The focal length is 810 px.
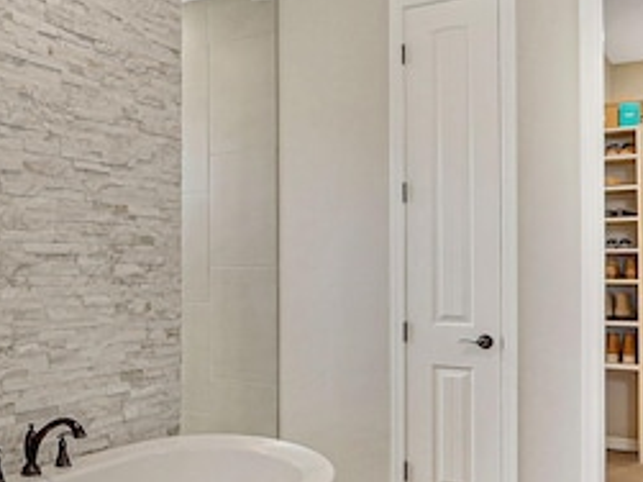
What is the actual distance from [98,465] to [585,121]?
2.31m

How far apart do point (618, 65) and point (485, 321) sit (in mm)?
4660

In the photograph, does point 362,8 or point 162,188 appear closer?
point 162,188

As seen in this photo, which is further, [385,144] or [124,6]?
[385,144]

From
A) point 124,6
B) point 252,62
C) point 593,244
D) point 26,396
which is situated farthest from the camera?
point 252,62

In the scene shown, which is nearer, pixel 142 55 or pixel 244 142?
pixel 142 55

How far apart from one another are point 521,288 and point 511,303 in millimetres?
75

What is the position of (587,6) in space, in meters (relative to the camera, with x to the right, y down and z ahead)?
(1.01, -0.94, 3.54)

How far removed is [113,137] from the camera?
113 inches

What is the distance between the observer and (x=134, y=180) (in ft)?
9.83

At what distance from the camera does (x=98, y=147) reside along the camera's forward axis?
9.17 ft

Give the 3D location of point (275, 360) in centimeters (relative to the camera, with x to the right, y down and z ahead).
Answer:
(-25, 59, 409)

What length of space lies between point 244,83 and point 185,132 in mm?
477

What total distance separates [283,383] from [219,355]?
0.44m

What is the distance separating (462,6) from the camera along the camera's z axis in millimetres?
3729

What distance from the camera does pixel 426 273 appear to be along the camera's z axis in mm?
3779

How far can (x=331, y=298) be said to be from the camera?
3.97 metres

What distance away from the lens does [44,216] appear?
8.30 feet

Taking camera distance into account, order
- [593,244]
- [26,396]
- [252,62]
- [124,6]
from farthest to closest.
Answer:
[252,62] → [593,244] → [124,6] → [26,396]

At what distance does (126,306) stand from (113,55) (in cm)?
94

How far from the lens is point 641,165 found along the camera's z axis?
5.76m

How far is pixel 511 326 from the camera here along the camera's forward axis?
363 cm

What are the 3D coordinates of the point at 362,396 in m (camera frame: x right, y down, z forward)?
(0.16, 0.71, 3.91)
